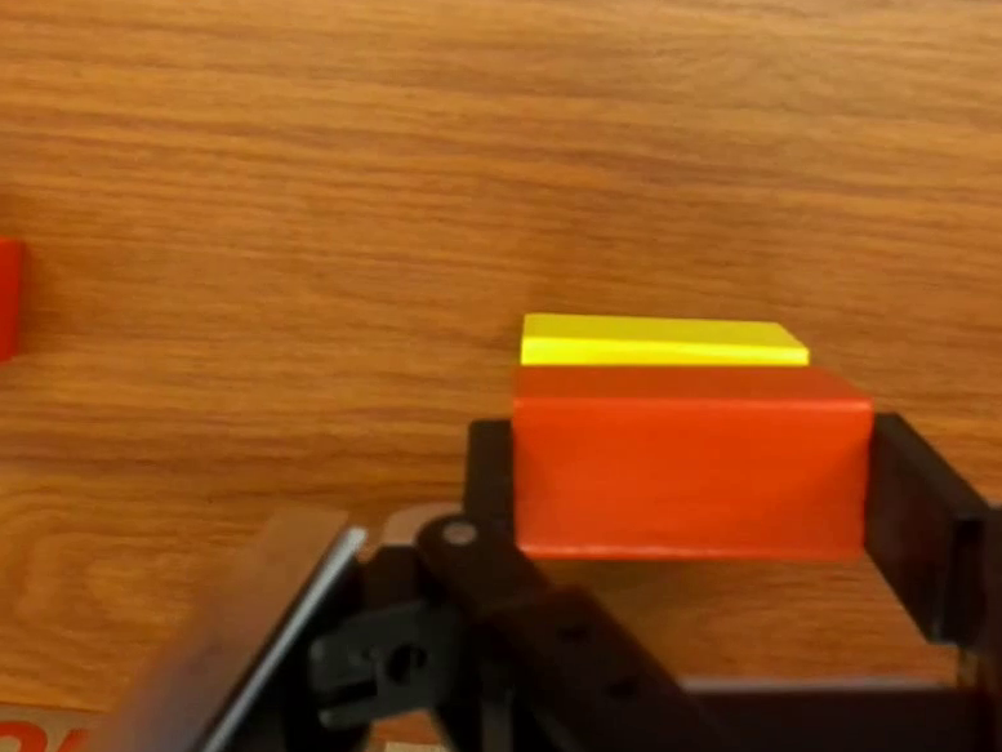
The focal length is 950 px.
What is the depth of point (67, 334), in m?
0.234
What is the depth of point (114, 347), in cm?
23.4
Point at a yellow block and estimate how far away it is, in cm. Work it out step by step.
Position in the image: (663, 342)
Endpoints: (521, 339), (800, 341)
Size in the image = sqrt((800 - 521)^2 + (341 - 339)^2) = 279 px
Real size: about 5.9 cm
Distance = focal length * real size / size in the image = 950 * 5.9 / 279 = 20.1 cm
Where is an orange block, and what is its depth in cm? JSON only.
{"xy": [693, 463], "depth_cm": 16.0}
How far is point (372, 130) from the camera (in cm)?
22.0
